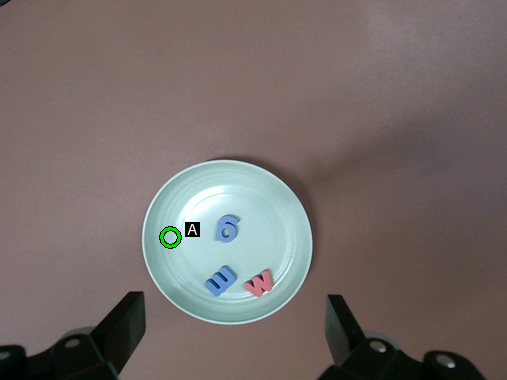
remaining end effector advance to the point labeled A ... 214 millimetres.
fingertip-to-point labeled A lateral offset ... 95 millimetres left.
